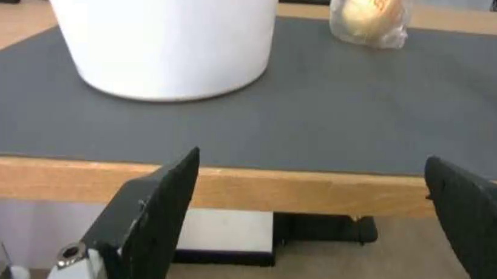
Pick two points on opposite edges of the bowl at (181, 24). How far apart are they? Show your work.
Physical size ≈ 19.0 cm
Endpoints: (58, 24), (274, 24)
Apparent size = 274 - 58 = 216 px
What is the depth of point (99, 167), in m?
0.209
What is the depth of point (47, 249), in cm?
103.9
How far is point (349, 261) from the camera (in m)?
1.217
